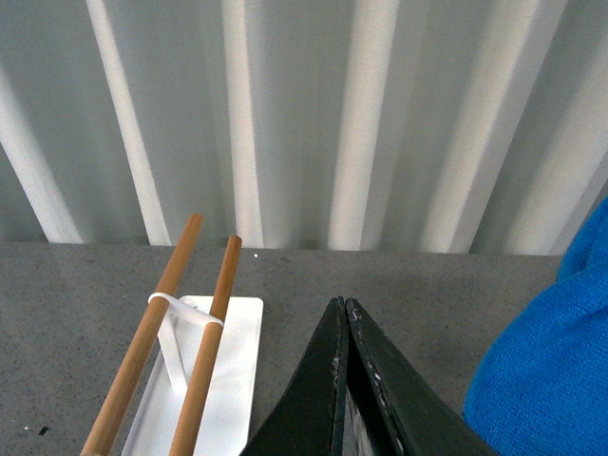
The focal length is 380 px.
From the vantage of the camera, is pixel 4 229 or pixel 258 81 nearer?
pixel 258 81

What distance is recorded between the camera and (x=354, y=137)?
48.7cm

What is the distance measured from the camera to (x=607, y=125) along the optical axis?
1.545 ft

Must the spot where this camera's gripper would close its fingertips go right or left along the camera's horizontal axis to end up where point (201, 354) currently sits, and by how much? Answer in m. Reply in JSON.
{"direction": "left", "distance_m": 0.085}

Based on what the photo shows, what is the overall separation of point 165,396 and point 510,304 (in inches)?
17.62

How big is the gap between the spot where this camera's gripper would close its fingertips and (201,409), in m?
0.192

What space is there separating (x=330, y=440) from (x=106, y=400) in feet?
0.707

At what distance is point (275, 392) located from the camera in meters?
0.388

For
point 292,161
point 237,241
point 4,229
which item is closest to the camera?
point 237,241

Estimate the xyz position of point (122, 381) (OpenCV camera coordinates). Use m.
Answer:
(-0.112, 0.091, 0.232)

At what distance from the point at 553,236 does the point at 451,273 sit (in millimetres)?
177

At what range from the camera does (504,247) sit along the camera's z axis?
0.636 meters

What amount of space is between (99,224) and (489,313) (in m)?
0.588

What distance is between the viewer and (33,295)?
48.9 centimetres

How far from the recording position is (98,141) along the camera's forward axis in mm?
530

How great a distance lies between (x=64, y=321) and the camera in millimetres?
456

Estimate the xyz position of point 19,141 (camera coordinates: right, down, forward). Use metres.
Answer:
(-0.360, -0.117, 0.475)

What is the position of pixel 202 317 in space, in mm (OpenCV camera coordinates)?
(-82, 68, 308)

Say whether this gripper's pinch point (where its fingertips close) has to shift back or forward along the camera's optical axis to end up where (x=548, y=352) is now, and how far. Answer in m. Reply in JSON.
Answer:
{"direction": "forward", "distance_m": 0.055}

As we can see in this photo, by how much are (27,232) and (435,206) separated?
66.1 cm

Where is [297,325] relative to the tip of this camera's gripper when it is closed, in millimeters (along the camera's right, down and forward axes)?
(-16, 92, 366)

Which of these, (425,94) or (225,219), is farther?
(225,219)

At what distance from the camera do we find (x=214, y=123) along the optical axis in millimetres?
527

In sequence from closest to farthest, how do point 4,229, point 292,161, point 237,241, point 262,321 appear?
point 237,241 → point 262,321 → point 292,161 → point 4,229

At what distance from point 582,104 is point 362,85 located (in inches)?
11.28

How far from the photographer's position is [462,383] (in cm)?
40.7

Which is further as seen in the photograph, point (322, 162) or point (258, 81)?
point (322, 162)
